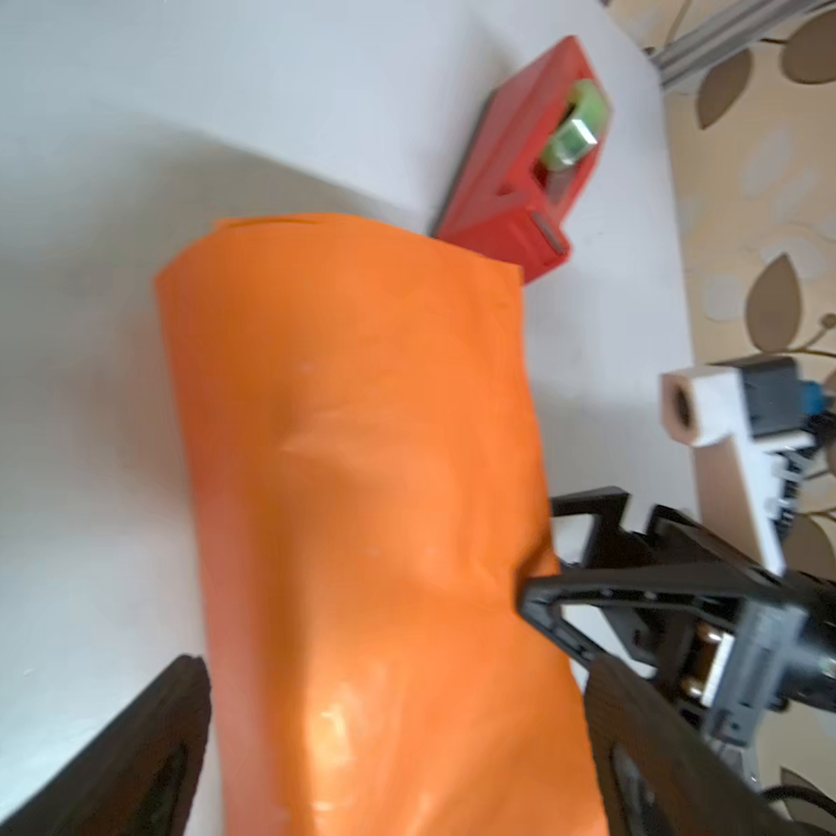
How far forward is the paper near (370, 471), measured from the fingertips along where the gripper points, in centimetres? 6.2 cm
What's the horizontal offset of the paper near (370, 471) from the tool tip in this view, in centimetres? left 0.8 cm
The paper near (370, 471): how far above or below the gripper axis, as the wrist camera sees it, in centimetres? up 0.8 cm
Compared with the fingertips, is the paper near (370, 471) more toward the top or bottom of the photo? top
